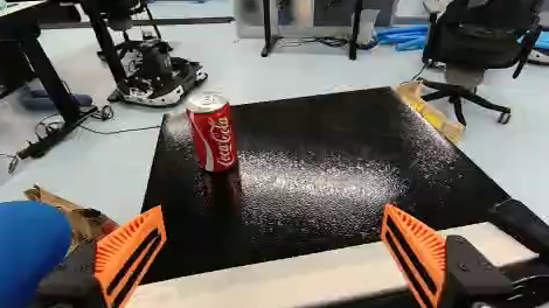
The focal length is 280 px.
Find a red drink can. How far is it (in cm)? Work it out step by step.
Pixel: (212, 131)
Edge pixels: (205, 95), (220, 170)
Apparent size = sqrt((220 - 205)**2 + (170 - 95)**2) = 76 px
True size ~ 10.9 cm
Depth = focal length * true size / apparent size = 280 * 10.9 / 76 = 40.2 cm
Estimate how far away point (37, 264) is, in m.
0.552
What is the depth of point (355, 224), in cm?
33.1
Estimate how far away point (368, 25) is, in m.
2.812
